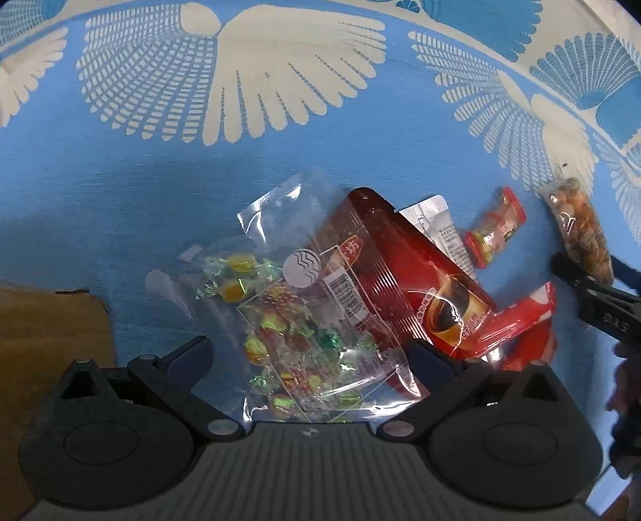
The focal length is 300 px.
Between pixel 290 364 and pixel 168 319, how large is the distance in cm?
6.8

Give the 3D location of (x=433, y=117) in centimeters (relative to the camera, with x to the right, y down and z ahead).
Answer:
(8.2, -10.4, 18.8)

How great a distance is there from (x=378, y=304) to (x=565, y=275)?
6.61 inches

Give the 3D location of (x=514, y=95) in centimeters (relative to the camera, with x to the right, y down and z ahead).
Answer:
(19.0, -16.2, 21.3)

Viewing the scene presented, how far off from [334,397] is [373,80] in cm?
20.6

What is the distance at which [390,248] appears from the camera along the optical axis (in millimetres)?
153

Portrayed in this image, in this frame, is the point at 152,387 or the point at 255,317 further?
the point at 255,317

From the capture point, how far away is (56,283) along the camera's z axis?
0.129m

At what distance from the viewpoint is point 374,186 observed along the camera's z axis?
0.170 meters

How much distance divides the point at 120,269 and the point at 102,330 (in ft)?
0.118

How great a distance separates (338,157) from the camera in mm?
169

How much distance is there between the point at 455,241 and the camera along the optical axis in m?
0.170

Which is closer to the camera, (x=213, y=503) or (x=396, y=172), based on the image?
(x=213, y=503)

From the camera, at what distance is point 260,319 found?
0.147 m

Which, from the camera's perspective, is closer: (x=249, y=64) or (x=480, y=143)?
(x=249, y=64)

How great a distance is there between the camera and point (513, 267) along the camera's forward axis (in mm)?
179

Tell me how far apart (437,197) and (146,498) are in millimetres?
194

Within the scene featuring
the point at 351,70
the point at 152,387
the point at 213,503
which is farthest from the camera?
the point at 351,70

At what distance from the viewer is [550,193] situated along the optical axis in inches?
7.67

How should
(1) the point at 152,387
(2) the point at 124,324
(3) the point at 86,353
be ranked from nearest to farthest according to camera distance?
1. (1) the point at 152,387
2. (3) the point at 86,353
3. (2) the point at 124,324

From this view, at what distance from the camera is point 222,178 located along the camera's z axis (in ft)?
0.513

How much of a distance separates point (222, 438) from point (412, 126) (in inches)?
7.93

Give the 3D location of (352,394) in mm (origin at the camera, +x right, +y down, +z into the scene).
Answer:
(17, 70, 146)
